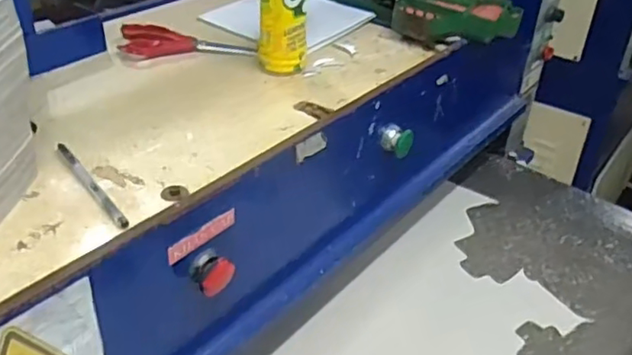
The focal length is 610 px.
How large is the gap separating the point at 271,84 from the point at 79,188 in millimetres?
283

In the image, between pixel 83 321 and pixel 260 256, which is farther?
pixel 260 256

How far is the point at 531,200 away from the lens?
111.5 centimetres

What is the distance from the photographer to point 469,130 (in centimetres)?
101.2

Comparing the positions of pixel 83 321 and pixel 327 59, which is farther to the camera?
pixel 327 59

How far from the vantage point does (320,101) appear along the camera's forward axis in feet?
2.34

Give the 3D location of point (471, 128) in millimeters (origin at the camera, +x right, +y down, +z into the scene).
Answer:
(261, -83, 1021)

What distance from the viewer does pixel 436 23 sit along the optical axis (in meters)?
0.84

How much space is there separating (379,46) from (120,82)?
1.156ft

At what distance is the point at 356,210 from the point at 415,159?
0.488ft

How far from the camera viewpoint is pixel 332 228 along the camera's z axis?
0.76 metres

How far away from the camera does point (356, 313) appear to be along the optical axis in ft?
2.75

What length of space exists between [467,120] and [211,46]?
17.41 inches

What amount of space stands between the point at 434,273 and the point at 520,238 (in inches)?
7.44

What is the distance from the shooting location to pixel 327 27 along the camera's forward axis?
3.050 feet

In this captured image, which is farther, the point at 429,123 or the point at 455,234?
the point at 455,234

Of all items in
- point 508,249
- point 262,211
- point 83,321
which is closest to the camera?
point 83,321

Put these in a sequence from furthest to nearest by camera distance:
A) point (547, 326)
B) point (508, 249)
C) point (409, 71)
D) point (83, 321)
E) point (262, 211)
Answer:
point (508, 249), point (547, 326), point (409, 71), point (262, 211), point (83, 321)

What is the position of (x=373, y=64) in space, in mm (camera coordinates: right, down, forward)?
(76, -150, 804)

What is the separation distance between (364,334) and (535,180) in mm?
556

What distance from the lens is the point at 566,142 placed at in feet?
6.00

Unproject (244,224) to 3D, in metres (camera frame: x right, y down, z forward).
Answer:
(-0.071, 0.046, 0.603)

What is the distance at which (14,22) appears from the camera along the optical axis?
1.553 feet
